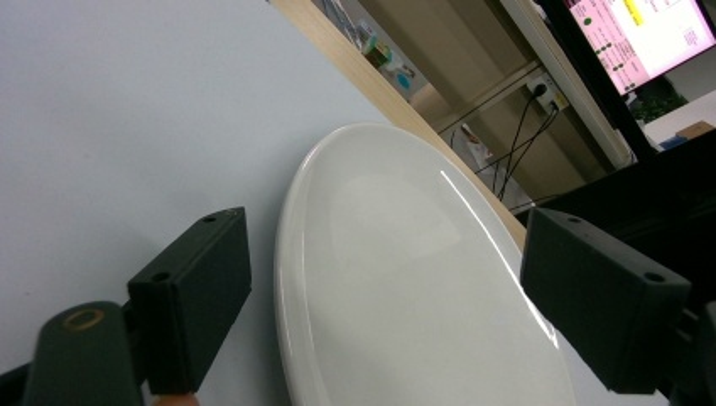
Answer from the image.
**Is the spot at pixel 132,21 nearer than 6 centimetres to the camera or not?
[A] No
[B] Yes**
A

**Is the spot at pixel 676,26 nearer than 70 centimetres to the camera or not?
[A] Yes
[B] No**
B

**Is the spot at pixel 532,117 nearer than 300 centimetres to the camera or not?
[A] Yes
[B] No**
A

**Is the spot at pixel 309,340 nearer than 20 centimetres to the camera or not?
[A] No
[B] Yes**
B

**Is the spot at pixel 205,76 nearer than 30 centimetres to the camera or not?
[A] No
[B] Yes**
B

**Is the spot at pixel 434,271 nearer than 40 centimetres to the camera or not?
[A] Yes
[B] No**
A

